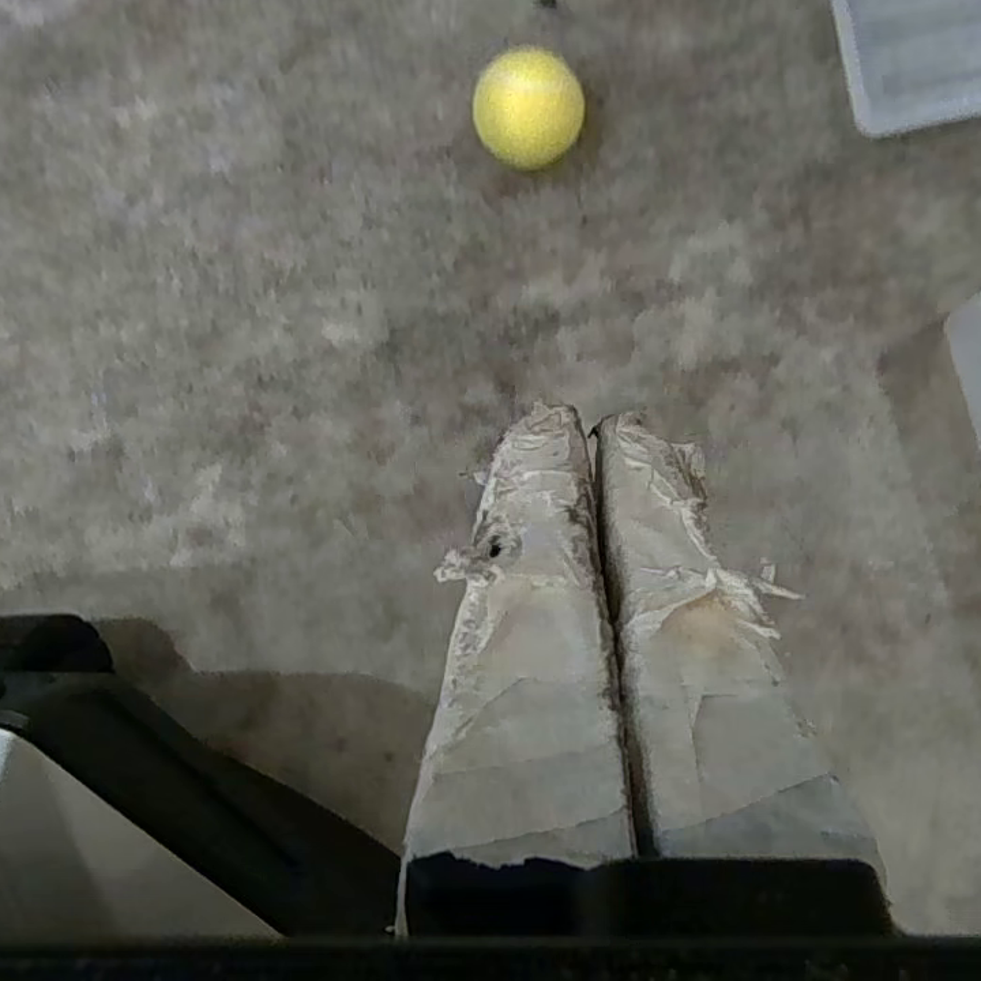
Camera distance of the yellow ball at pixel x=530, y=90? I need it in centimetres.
Roughly 50.2 cm.

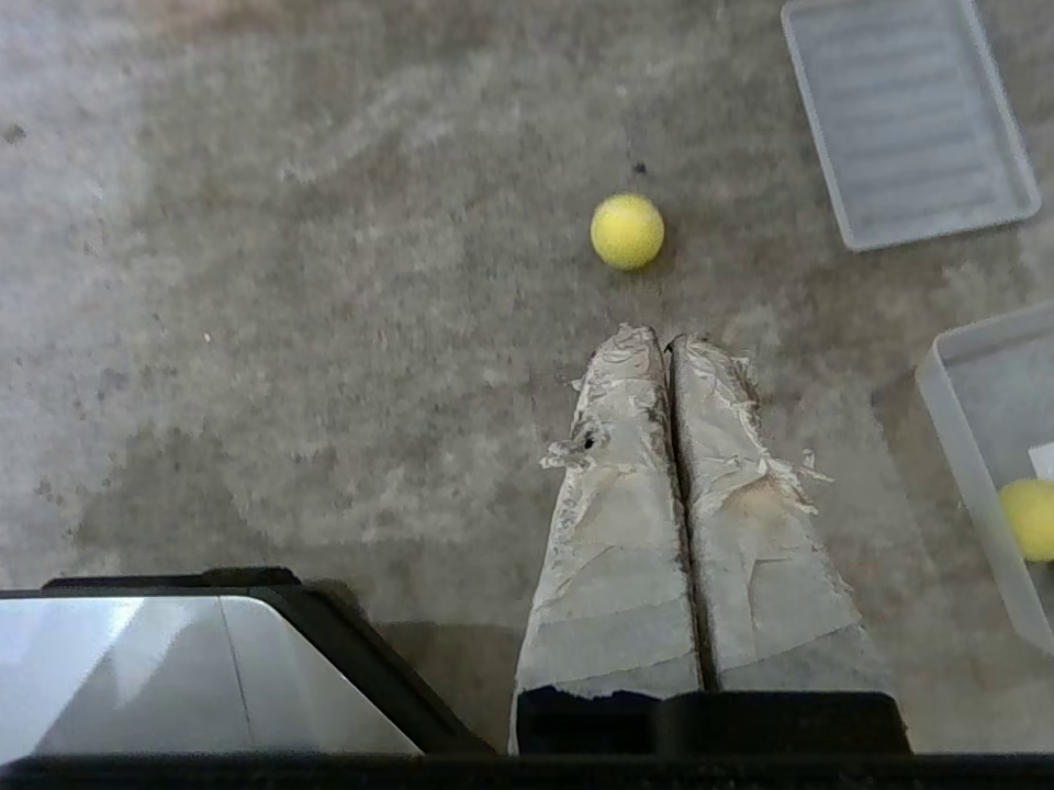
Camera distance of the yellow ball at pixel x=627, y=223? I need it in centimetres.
Roughly 62.6 cm.

